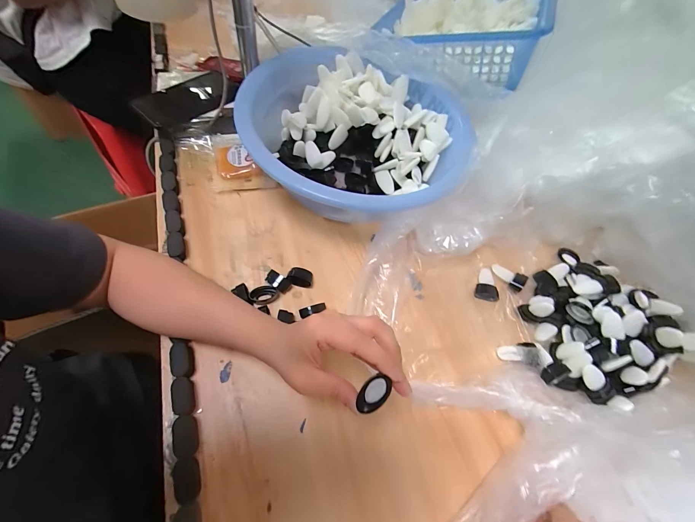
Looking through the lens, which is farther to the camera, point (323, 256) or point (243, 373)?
point (323, 256)

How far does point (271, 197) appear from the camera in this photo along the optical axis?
0.466 meters

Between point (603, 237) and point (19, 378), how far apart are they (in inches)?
27.92

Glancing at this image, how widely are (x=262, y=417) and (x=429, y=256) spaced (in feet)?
0.973

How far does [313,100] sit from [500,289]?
435 mm

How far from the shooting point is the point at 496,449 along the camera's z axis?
0.324m

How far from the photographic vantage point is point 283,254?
1.384 ft

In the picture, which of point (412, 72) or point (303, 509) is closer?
point (303, 509)

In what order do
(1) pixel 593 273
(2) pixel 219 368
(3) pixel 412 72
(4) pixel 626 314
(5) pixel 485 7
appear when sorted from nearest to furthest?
(2) pixel 219 368
(4) pixel 626 314
(1) pixel 593 273
(3) pixel 412 72
(5) pixel 485 7

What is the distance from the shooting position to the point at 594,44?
0.537 m

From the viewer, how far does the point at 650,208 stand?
0.422m

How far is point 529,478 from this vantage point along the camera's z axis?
298mm

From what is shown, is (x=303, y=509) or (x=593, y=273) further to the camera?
(x=593, y=273)

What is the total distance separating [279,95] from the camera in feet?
1.647

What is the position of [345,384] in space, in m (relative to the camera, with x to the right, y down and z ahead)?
(-0.002, 0.103, 0.249)

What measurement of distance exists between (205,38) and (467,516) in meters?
0.883

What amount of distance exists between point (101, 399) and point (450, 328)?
43.2 centimetres

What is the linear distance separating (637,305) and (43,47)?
1158 millimetres

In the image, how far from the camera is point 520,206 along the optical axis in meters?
0.446

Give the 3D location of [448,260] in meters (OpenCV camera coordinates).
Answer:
(0.150, -0.001, 0.445)

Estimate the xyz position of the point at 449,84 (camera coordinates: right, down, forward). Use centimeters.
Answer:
(18.0, -31.1, 52.6)

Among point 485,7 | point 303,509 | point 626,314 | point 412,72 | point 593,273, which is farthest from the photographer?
point 485,7

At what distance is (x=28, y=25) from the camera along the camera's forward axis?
58.8 cm
